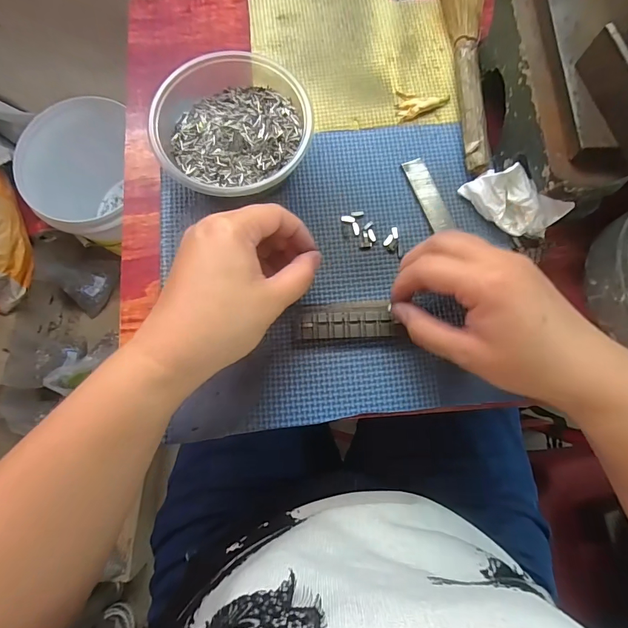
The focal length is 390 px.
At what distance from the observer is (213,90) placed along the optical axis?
307 millimetres

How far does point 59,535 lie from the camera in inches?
8.41

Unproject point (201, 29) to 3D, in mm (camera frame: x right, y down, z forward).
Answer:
(-105, -266, 362)

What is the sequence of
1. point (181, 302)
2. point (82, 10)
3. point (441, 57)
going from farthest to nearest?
point (82, 10)
point (441, 57)
point (181, 302)

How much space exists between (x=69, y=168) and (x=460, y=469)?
855 mm

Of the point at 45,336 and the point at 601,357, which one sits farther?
the point at 45,336

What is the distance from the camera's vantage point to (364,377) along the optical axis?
283mm

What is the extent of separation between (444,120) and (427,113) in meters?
0.02

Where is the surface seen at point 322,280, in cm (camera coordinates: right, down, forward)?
(0.6, -2.6, 29.8)

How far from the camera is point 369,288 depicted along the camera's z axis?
298 millimetres

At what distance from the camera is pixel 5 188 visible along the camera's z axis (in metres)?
0.75

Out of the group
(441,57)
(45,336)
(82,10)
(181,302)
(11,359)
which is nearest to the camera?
(181,302)

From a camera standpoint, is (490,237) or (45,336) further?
(45,336)

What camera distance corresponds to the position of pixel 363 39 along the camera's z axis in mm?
349

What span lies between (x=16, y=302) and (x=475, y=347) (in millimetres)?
904

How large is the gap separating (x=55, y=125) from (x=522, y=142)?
81.4 centimetres

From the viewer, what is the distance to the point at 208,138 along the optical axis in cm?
29.5

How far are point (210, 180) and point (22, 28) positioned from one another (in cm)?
65.8

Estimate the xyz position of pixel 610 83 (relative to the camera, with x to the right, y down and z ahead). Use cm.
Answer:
(17.8, -13.8, 23.2)

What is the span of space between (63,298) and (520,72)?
103.1cm

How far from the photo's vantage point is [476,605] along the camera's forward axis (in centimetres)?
17.8

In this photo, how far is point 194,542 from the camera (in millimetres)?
371

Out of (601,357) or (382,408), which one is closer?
(601,357)
